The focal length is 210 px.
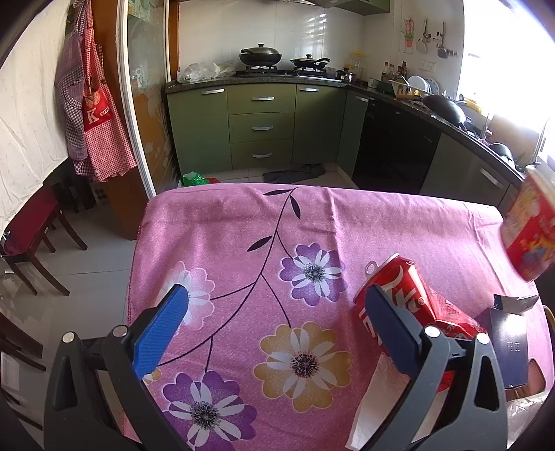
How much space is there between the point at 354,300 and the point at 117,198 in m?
1.204

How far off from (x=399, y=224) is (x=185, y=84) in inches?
56.84

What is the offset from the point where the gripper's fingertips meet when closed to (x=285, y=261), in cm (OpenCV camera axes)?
(1.0, -0.2, 7.1)

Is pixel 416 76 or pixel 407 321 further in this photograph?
pixel 416 76

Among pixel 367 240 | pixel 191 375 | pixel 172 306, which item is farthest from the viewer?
pixel 367 240

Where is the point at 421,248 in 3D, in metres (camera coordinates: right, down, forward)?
(0.178, 0.026, 0.215)

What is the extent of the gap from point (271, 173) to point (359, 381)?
161.9 centimetres

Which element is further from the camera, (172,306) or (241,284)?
(241,284)

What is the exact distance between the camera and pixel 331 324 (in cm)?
15.8

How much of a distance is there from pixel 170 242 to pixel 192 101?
131.2 centimetres

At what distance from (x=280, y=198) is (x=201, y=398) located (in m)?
0.209

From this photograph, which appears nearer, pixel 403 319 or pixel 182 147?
pixel 403 319

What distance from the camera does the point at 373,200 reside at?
9.57 inches

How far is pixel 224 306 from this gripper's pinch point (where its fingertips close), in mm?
65

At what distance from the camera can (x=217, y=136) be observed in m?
1.352

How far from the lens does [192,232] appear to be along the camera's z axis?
0.722 ft

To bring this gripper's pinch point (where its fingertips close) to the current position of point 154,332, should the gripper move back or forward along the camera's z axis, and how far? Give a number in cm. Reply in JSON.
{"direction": "back", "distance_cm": 5.9}

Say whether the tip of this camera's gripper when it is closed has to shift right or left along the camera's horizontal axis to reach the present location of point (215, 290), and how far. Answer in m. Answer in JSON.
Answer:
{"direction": "left", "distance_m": 0.052}

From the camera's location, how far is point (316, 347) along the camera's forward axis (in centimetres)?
14.4

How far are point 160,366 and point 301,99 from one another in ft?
5.103

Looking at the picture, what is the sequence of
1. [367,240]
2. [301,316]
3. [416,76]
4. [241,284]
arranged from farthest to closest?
[416,76], [367,240], [241,284], [301,316]

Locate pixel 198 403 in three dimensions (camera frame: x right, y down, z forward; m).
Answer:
(-0.055, 0.126, 0.106)

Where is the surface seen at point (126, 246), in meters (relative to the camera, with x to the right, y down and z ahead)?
(-0.933, 0.121, 1.095)

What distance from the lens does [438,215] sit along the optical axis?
0.239 metres

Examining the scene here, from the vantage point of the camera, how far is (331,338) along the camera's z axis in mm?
149

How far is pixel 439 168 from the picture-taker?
0.728m

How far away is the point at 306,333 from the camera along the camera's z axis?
15.3 centimetres
